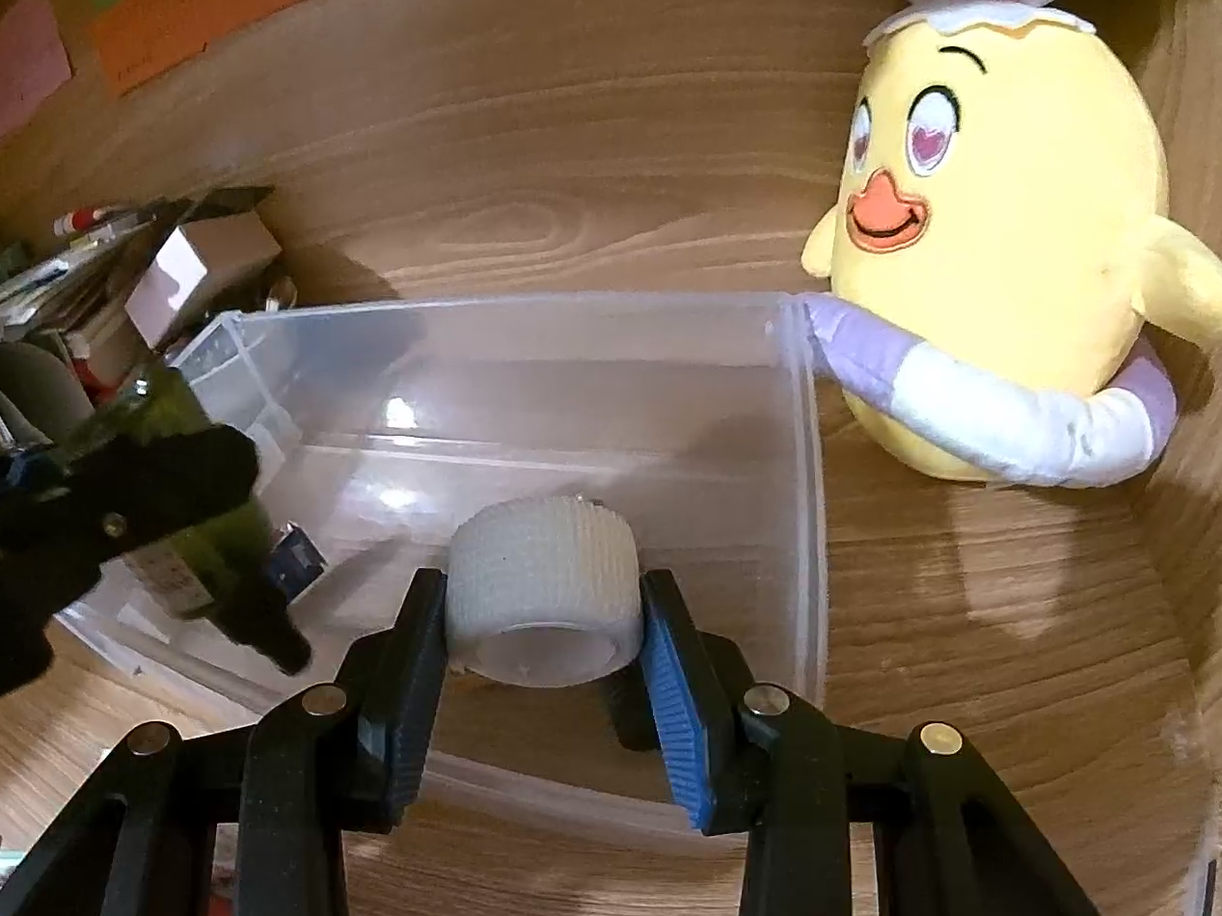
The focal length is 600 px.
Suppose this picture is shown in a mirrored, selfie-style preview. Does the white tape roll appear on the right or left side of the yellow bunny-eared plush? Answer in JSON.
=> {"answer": "right"}
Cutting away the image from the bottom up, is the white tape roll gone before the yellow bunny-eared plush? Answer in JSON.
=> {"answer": "yes"}
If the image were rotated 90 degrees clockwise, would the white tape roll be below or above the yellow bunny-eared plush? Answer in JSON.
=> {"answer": "above"}
